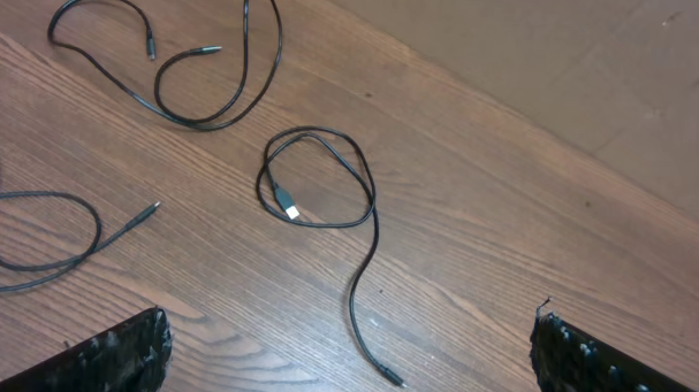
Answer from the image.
**Depth of the surface at column 291, row 15 from the viewer, in inches? Round it. Reply in plain English.**
The surface at column 291, row 15 sits about 24 inches away.

**Depth of the surface at column 74, row 83 from the viewer, in inches? Round it. Reply in plain English.**
The surface at column 74, row 83 sits about 18 inches away.

**Depth of the surface at column 605, row 128 from the viewer, in inches? Round it. Reply in plain English.**
The surface at column 605, row 128 sits about 24 inches away.

**Depth of the surface at column 44, row 322 from the viewer, in inches? Round it. Reply in plain English.**
The surface at column 44, row 322 sits about 14 inches away.

**Depth of the surface at column 491, row 294 from the viewer, in inches? Round it. Reply in plain English.**
The surface at column 491, row 294 sits about 19 inches away.

